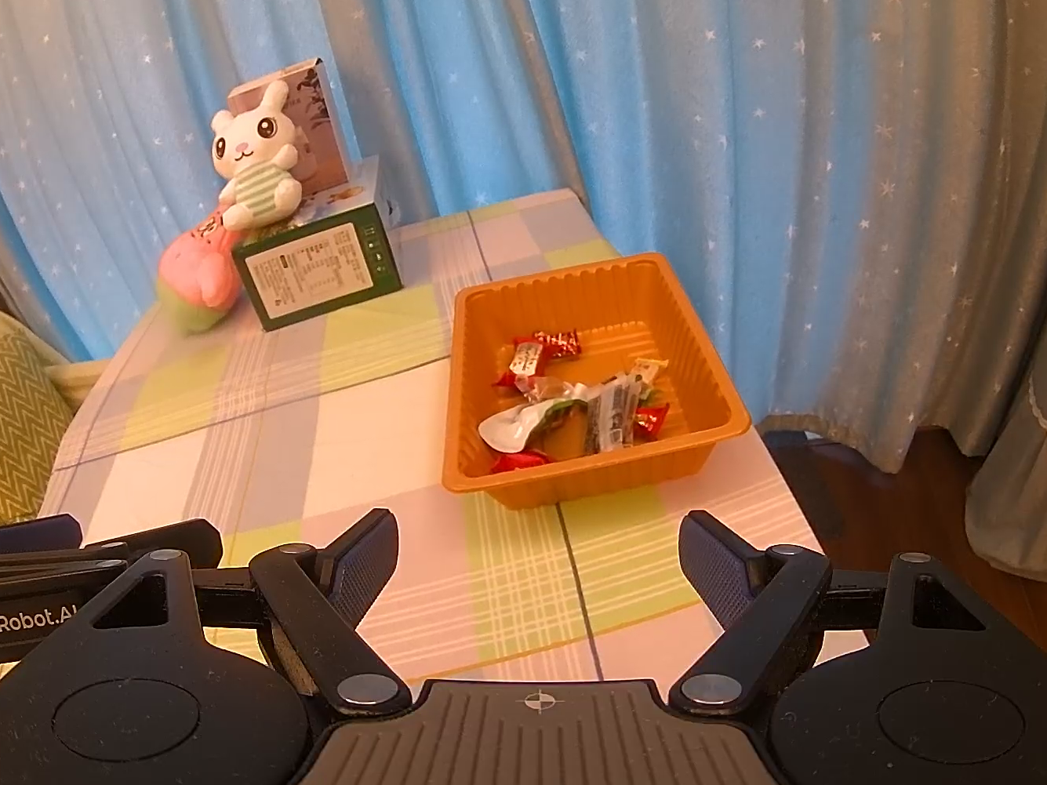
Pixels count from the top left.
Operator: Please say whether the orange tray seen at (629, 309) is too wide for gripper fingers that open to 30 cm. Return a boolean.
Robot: False
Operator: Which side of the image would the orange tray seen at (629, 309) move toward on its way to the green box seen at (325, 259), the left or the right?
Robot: Left.
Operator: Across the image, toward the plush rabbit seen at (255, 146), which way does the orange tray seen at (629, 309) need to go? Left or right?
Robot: Left.
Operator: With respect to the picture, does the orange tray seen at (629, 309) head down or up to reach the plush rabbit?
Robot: Up.
